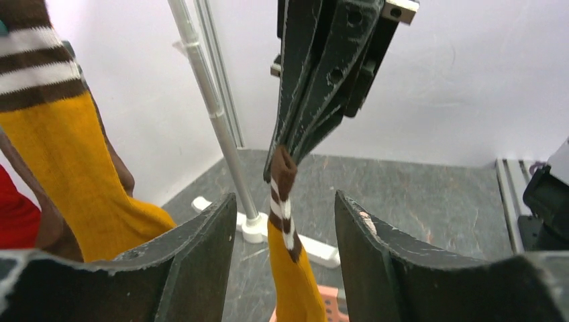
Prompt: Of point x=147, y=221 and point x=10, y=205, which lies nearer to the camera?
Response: point x=147, y=221

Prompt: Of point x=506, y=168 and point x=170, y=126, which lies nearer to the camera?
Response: point x=506, y=168

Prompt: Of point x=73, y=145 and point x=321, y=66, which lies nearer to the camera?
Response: point x=321, y=66

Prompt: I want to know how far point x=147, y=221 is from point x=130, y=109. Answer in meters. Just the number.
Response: 0.51

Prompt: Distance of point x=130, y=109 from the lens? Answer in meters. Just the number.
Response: 0.65

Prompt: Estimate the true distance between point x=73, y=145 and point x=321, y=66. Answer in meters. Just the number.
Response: 0.18

